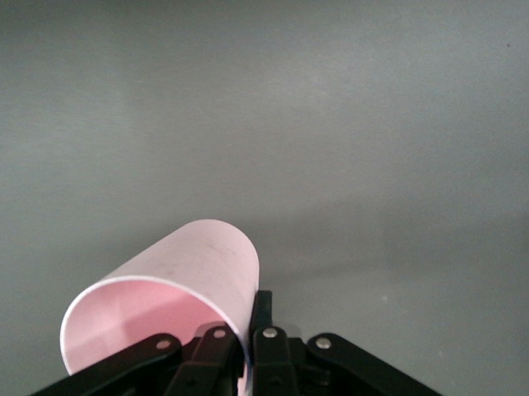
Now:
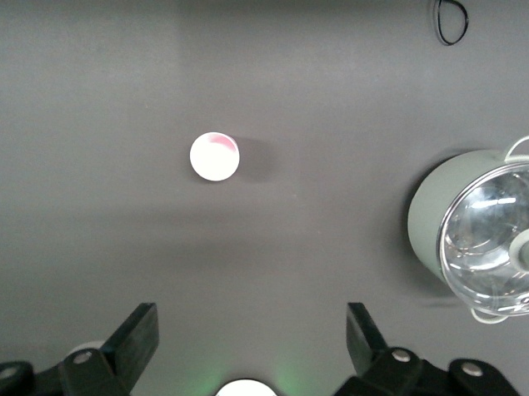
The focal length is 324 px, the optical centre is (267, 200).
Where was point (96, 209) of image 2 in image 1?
[32, 386]
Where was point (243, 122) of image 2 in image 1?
[267, 182]
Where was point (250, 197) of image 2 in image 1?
[305, 313]
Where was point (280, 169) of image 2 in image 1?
[352, 252]
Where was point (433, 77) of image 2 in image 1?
out of view
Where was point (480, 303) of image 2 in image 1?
out of view
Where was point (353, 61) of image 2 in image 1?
[456, 23]
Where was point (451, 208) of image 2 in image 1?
out of view
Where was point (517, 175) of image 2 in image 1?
out of view
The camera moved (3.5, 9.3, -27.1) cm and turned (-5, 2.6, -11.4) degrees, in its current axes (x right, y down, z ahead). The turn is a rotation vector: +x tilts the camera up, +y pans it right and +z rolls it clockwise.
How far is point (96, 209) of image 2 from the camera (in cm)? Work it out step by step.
Same point in image 1: (32, 386)
Lens distortion: small
Corrected for the turn = (32, 386) rotated by (5, -2.6, 11.4) degrees = (-11, 306)
Shift in x = -11 - 96 = -107 px
Pixels from centre = -11 - 267 = -278 px
Depth = (focal length * move right - pixels from centre * move ahead) / shift = (324 * 3.5 - (-278) * (-27.1)) / (-107) = (1134 - 7533.8) / (-107) = -6399.8 / (-107) = 59.8 cm
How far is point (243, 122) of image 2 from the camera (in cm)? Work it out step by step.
Same point in image 1: (267, 182)
Lens distortion: small
Corrected for the turn = (267, 182) rotated by (5, -2.6, 11.4) degrees = (259, 152)
Shift in y = 152 - 122 = 30 px
Pixels from centre = 152 - 200 = -48 px
Depth = (focal length * move down - pixels from centre * move ahead) / shift = (324 * 9.3 - (-48) * (-27.1)) / 30 = (3013.2 - 1300.8) / 30 = 1712.4 / 30 = 57.1 cm
